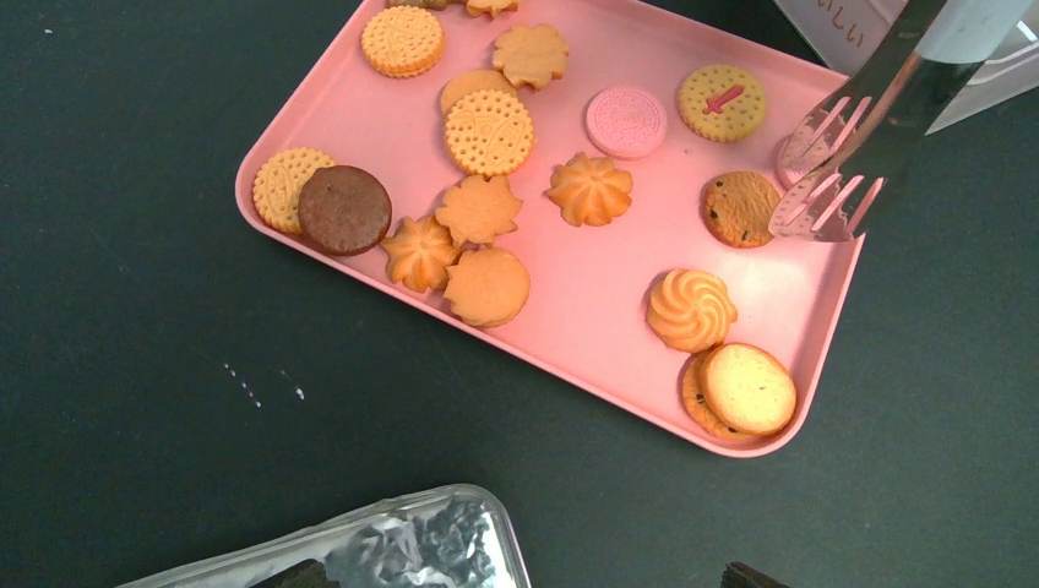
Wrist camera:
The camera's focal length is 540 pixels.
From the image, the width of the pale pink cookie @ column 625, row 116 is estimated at 4.4 cm.
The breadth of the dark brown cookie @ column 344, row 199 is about 4.3 cm.
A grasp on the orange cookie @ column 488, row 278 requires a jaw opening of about 3.8 cm.
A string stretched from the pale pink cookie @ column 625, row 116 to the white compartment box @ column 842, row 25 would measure 12.7 cm.
